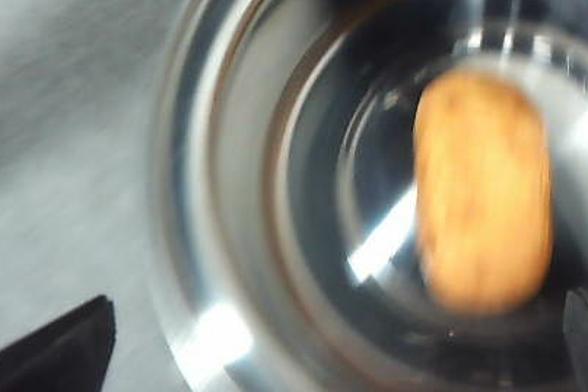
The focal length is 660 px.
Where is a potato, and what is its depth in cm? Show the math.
Pixel: (485, 188)
Opposite edges: (480, 71), (486, 313)
Span in pixels = √((486 - 480)² + (313 - 71)²) = 242 px
Real span ≈ 9.4 cm
Distance = focal length · real span / span in pixels = 660 · 9.4 / 242 = 25.6 cm
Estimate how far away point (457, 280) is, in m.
0.25
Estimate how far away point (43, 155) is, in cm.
38.9
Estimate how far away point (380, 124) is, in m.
0.31
